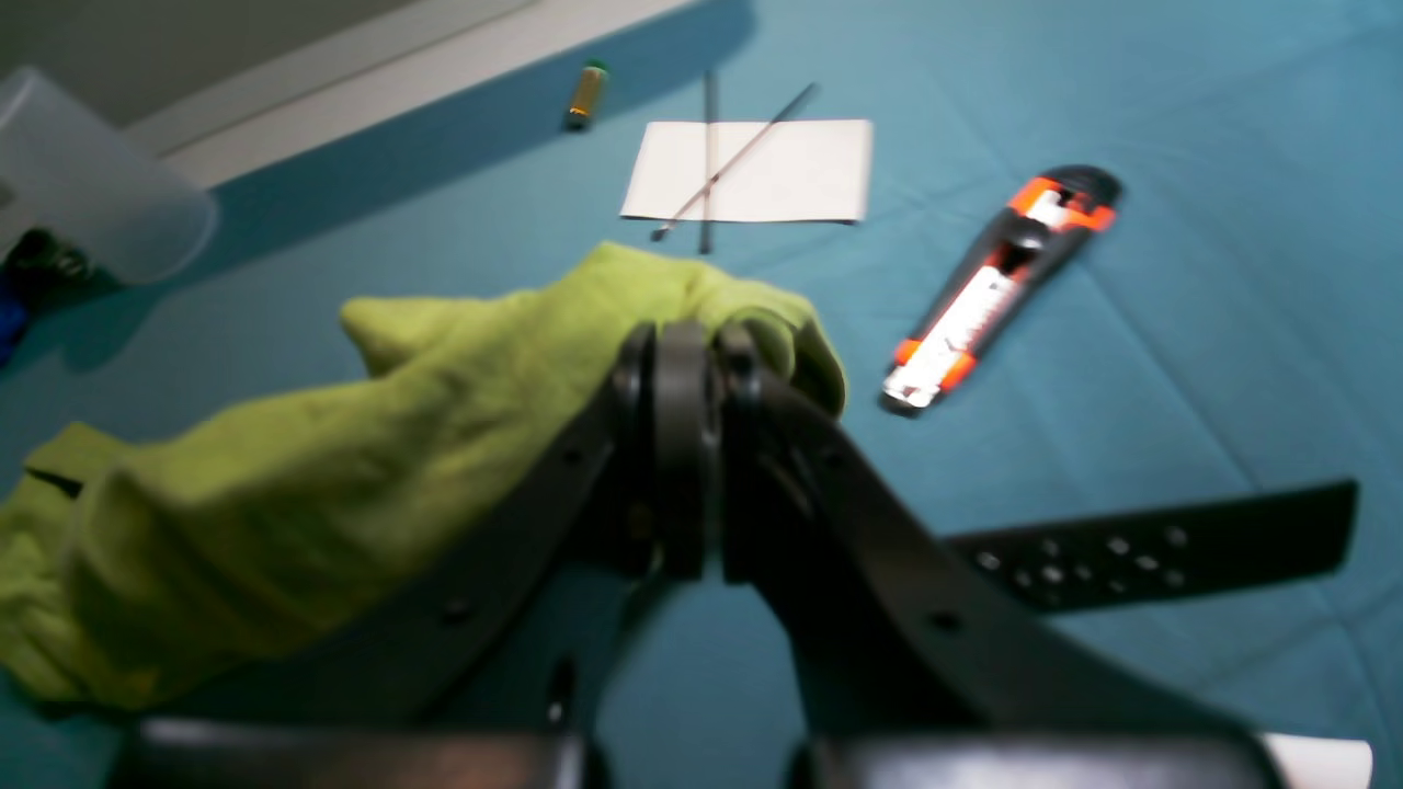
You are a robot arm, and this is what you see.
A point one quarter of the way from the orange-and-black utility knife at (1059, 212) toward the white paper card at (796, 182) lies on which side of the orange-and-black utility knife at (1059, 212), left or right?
left

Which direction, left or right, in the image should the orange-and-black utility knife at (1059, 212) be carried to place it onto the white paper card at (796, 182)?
left

